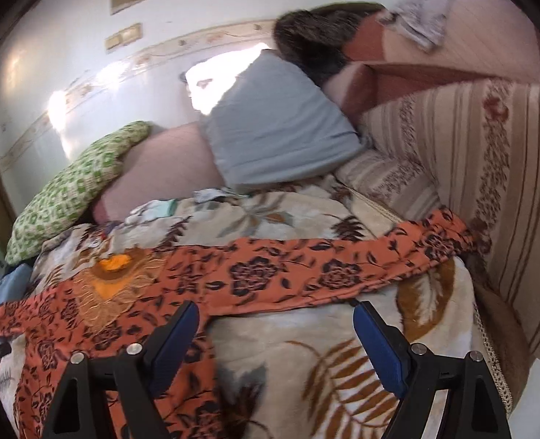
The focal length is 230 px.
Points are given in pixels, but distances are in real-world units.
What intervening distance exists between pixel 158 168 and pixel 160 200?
0.098 m

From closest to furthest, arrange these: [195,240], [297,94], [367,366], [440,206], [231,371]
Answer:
[367,366]
[231,371]
[440,206]
[195,240]
[297,94]

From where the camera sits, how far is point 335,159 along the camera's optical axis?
1.713ft

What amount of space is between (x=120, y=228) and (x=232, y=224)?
0.408 metres

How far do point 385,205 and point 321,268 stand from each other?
0.199 metres

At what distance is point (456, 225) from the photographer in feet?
0.912

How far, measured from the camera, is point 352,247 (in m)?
0.368

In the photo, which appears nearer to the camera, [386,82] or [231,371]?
[231,371]

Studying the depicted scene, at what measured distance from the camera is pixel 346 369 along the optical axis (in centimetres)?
19.9

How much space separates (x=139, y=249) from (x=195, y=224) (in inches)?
5.83

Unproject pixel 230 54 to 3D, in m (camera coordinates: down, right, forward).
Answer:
(-0.586, -0.141, 0.628)

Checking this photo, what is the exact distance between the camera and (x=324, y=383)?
7.35 inches

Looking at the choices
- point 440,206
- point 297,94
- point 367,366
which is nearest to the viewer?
point 367,366

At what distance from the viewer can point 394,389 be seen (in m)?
0.054

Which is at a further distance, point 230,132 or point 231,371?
point 230,132

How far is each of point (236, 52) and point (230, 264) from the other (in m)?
0.743

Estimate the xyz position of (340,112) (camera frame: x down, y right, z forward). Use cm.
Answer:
(-30.4, 19.5, 55.8)

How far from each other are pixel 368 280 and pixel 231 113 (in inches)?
19.54

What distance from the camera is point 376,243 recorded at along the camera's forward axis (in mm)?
357

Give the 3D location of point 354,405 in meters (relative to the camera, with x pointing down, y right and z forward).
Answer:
(0.193, 0.090, 0.162)

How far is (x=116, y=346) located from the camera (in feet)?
0.799

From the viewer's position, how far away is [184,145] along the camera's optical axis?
62.8 centimetres

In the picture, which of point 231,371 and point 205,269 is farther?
point 205,269
